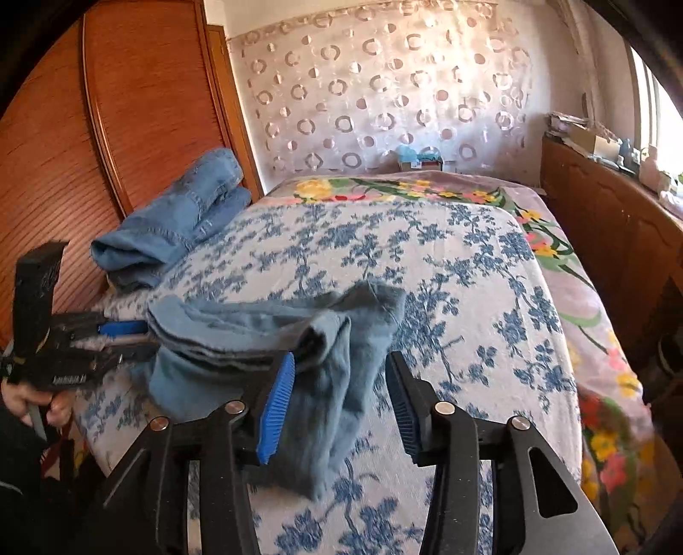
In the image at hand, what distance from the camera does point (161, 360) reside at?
0.589ft

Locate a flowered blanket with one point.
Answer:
(598, 341)

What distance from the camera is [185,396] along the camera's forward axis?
0.168 m

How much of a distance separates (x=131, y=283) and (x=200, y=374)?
11.49 inches

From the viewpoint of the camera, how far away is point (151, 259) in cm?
31.4

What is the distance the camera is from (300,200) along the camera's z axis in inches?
48.73

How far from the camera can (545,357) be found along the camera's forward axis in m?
0.166

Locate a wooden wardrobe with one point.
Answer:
(127,106)

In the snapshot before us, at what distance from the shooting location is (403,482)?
5.05 inches

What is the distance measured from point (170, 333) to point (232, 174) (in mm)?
350

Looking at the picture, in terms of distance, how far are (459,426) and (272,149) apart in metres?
2.515

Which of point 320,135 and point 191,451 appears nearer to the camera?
point 191,451

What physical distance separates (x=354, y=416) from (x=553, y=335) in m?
0.186

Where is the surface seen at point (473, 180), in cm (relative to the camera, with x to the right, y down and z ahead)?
(70.2, -58.6, 116.1)

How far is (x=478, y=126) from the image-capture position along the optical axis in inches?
58.62

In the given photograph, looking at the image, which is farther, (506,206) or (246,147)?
(246,147)

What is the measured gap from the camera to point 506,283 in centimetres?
23.8

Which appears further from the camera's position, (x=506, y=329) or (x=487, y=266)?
(x=487, y=266)

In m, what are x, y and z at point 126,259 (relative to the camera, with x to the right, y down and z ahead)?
(-0.314, -0.051, 0.302)
